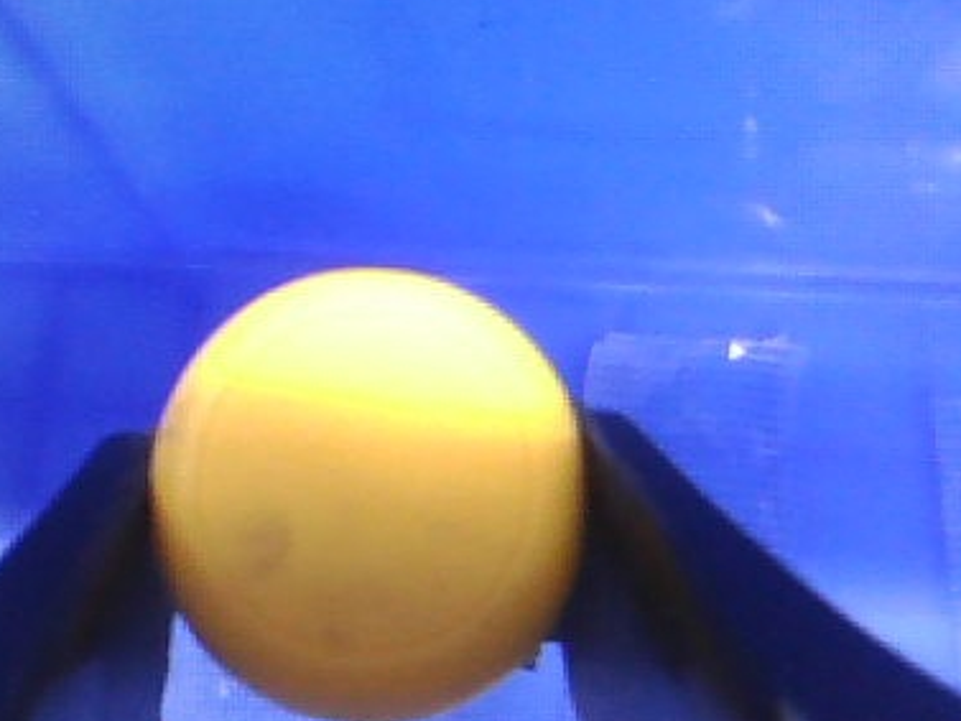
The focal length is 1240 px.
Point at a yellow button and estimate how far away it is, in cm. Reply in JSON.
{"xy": [368, 452], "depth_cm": 9.6}
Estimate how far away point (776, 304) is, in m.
0.174
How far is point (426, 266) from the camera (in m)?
0.179
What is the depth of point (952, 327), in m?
0.172
